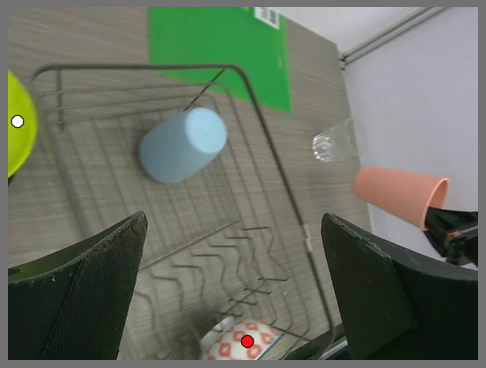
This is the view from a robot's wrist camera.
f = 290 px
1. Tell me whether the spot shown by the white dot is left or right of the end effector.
Left
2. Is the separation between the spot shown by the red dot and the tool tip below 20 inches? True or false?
True
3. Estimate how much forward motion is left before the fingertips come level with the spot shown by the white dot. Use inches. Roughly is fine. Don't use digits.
Six inches
